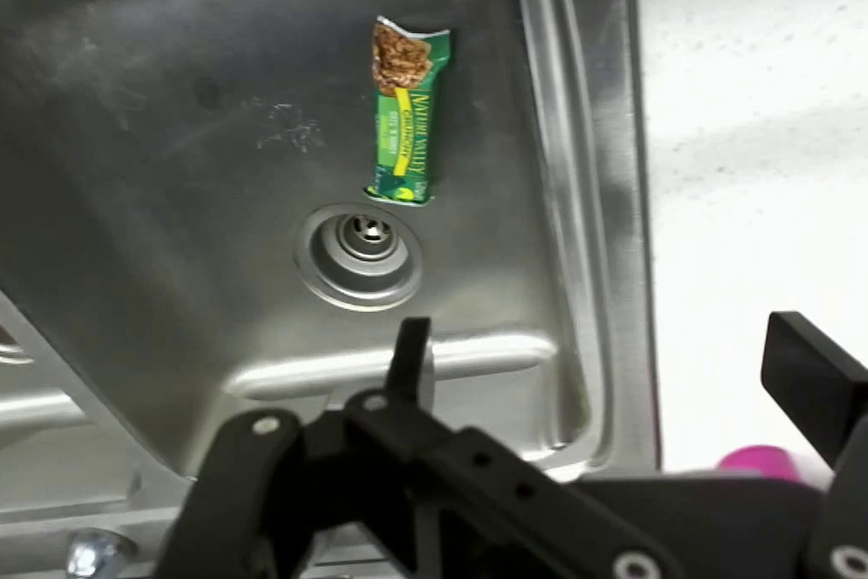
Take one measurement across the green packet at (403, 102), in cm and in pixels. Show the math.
True size ≈ 12.4 cm
Edge pixels: (390, 202), (413, 33)
Size in the image = √((413 − 390)² + (202 − 33)²) = 171 px
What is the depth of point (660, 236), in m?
0.350
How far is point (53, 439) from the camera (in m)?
0.643
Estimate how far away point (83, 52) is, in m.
0.426
